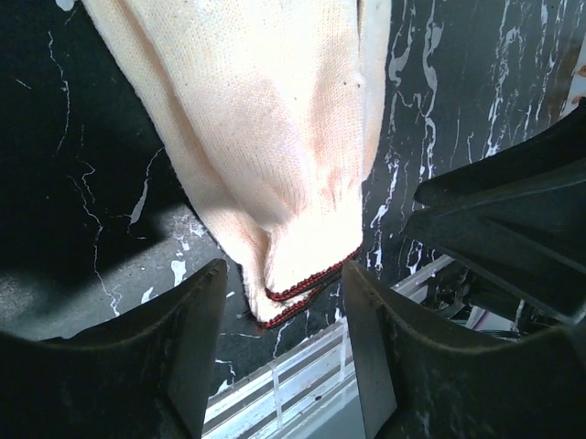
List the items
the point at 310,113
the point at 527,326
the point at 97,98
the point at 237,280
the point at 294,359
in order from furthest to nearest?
1. the point at 527,326
2. the point at 294,359
3. the point at 237,280
4. the point at 310,113
5. the point at 97,98

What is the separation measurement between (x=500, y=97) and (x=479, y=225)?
261mm

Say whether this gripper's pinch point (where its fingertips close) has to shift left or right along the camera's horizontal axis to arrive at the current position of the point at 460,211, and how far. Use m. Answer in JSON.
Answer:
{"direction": "right", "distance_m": 0.082}

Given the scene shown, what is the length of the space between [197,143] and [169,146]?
0.037 ft

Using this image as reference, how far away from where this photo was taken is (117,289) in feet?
0.498

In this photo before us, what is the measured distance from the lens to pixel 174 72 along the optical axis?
0.432 ft

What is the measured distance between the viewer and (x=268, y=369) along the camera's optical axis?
236 millimetres

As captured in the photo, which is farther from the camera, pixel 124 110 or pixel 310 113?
pixel 310 113

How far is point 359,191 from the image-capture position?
20.3 centimetres

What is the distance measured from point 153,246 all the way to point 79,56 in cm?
7.7

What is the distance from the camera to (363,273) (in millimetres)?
125

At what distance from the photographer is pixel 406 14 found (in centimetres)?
22.4

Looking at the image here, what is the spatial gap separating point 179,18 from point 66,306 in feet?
0.382

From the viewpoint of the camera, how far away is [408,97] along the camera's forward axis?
25.1cm

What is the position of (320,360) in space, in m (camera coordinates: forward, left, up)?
(0.275, -0.027, -0.106)

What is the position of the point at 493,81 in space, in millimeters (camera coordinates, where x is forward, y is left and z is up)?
(334, -195, 133)

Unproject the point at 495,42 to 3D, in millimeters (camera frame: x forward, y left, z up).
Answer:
(316, -187, 161)

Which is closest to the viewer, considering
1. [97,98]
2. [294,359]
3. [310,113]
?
[97,98]

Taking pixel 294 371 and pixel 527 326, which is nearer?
pixel 294 371

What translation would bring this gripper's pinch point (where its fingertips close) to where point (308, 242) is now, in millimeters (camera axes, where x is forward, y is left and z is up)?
(44, -13, 8)

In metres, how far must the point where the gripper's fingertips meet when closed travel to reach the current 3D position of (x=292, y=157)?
0.049

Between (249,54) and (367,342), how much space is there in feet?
0.380

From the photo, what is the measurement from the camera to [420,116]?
10.56 inches

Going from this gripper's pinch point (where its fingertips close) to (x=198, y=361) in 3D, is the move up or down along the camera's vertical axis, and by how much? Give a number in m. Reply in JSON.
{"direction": "down", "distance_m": 0.022}

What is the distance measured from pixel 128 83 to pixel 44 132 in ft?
0.110

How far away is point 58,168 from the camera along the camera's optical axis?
12.5cm

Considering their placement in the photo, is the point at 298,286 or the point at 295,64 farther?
the point at 298,286
